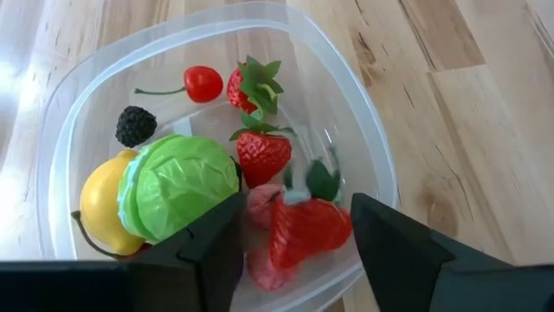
To grab the cherry located at (203,82) from the side while staying clear of the blurred red strawberry located at (308,230), approach from its right or left side, camera's view?
(A) right
(B) left
(B)
A hand sweeping in sideways from the right side of the frame would come level with which one first, the blurred red strawberry located at (308,230) or the yellow lemon located at (99,208)?
(A) the blurred red strawberry
(B) the yellow lemon
(A)
If the yellow lemon located at (99,208) must end up exactly halfway across the photo, which way does it travel, right or left?
(A) right
(B) left
(A)
If I crop the image to keep only what lies left of the gripper, will the cherry located at (203,82) still be in the crop?
(A) yes
(B) no
(A)
Viewing the camera frame through a mirror by mistake, on which side of the gripper would the blackberry located at (134,126) seem to be, left or right?
(A) right
(B) left
(A)
Which way must the camera pan, right or left, for the blackberry located at (134,126) to arrive at the middle of the frame?
(A) left
(B) right
(A)
